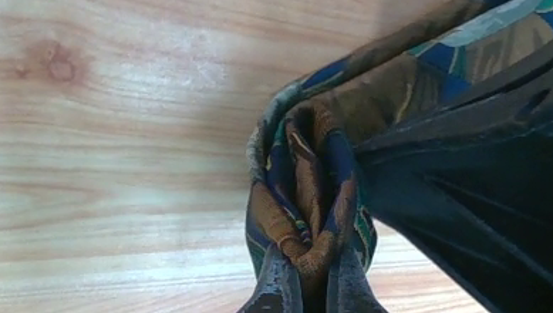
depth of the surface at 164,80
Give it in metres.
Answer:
0.172 metres
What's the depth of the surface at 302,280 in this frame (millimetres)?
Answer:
119 millimetres
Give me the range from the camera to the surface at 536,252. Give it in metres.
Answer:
0.138 metres
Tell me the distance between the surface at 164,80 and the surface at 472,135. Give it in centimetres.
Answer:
8.5 centimetres
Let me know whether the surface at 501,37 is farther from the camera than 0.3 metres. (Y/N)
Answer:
N
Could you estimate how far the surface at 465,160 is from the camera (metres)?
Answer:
0.144 metres
